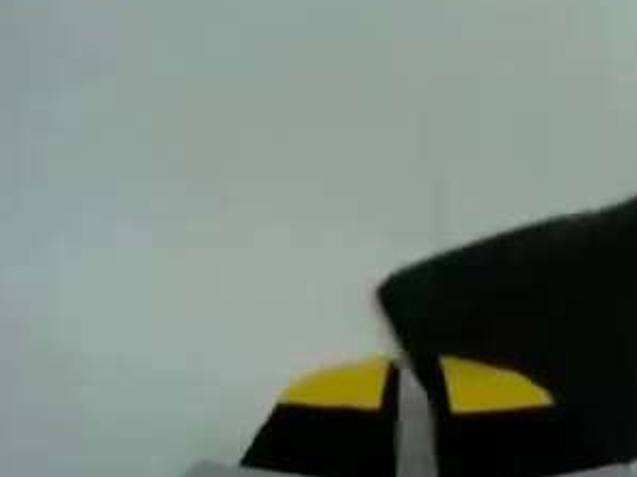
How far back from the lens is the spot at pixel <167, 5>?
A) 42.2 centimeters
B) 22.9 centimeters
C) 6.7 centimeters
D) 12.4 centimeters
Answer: B)
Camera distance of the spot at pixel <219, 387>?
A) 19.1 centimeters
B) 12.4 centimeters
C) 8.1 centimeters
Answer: B)
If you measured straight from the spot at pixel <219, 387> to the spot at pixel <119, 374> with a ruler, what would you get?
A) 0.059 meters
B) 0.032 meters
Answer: B)
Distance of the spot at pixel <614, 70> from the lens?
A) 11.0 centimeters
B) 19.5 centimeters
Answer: B)
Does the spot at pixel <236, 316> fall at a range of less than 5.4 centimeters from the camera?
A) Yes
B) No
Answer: B)
